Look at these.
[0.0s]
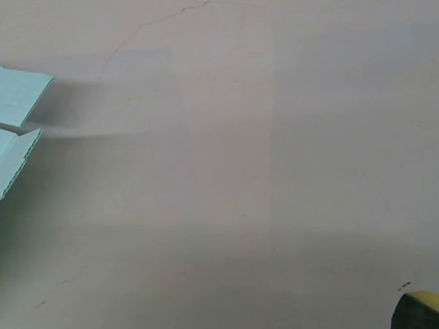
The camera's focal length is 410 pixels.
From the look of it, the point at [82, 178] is 21.3 cm from the camera.
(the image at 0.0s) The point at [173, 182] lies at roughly 20.7 cm from the camera.
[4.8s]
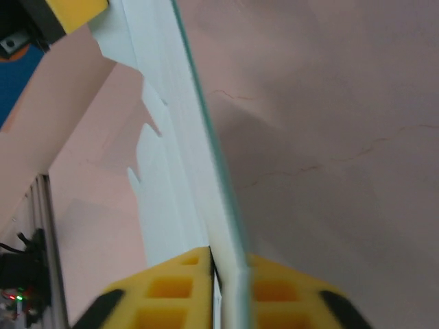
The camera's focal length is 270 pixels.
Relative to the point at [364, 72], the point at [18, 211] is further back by 50.6 cm.
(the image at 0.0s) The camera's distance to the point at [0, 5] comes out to 34.3 cm.
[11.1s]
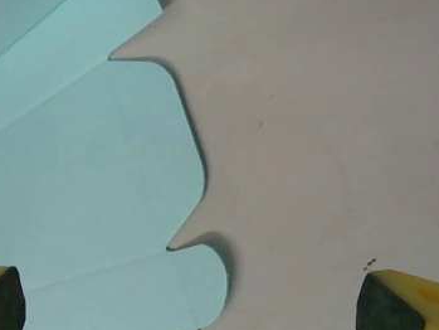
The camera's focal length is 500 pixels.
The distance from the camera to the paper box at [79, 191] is 27.2 cm.
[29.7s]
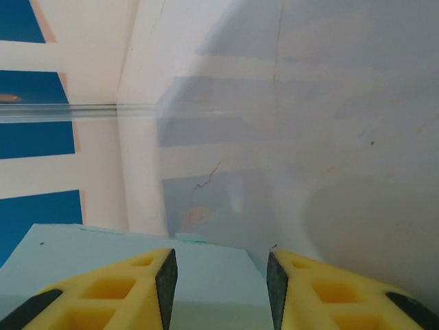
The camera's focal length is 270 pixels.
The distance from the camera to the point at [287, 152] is 10.5 cm.
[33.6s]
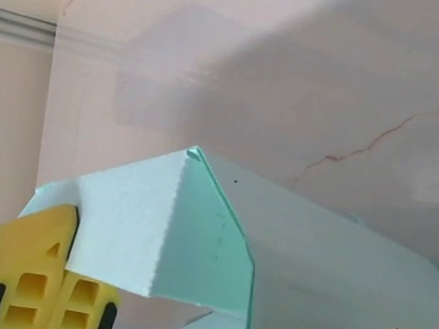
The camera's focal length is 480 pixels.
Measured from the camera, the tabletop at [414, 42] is 18.8 cm away.
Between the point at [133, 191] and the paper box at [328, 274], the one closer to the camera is the paper box at [328, 274].
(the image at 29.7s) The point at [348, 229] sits 8.2 cm from the camera.
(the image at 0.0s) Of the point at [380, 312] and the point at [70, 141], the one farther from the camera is the point at [70, 141].
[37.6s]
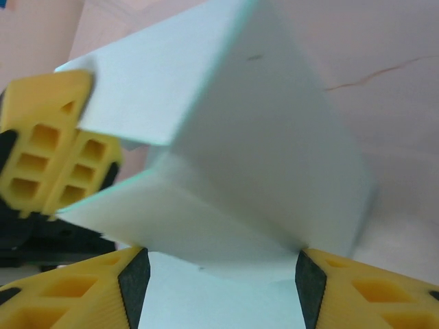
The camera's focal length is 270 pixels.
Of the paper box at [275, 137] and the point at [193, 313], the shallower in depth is the paper box at [275, 137].
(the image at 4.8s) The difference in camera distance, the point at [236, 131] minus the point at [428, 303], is 15.7 cm.
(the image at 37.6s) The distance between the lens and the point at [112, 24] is 43.3 cm.
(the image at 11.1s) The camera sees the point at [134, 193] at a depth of 24.9 cm.
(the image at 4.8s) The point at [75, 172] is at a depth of 59.3 cm.
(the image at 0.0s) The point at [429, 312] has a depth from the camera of 8.4 cm.
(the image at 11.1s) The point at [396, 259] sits 18.5 cm from the camera.
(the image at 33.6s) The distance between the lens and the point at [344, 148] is 21.3 cm.
